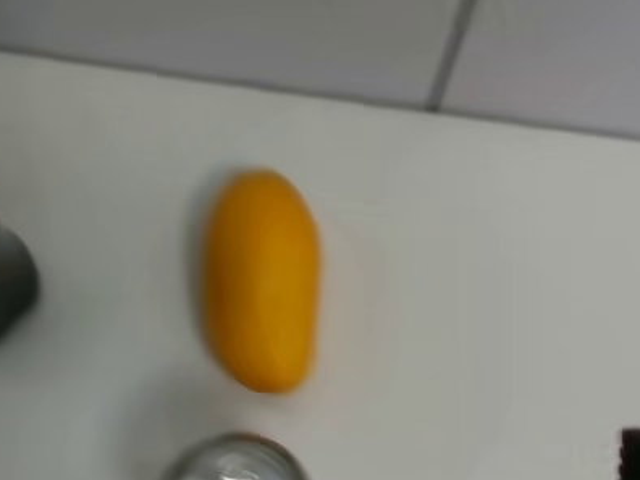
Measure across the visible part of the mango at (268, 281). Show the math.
Real size ~ 6.2 cm
Endpoints: (201, 281), (320, 281)
Size in the image = 320 - 201 = 119 px
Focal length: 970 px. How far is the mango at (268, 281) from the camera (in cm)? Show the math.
Distance from the camera = focal length * real size / size in the image = 970 * 6.2 / 119 = 50.5 cm
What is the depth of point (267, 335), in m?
0.47
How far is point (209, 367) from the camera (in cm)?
50.3
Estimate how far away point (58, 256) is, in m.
0.53
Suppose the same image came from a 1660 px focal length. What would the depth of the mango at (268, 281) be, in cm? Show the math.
Distance from the camera = focal length * real size / size in the image = 1660 * 6.2 / 119 = 86.5 cm
